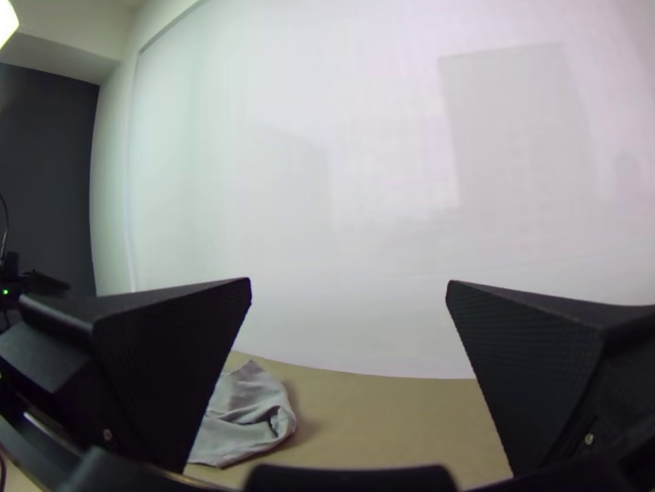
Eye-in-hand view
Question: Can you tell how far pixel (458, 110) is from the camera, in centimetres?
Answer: 50.4

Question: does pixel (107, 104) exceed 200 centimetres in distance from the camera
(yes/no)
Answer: no

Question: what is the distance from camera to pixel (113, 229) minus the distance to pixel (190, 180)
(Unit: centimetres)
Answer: 34.3

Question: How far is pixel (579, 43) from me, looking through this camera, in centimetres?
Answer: 35.9

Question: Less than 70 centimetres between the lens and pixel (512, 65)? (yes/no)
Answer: yes

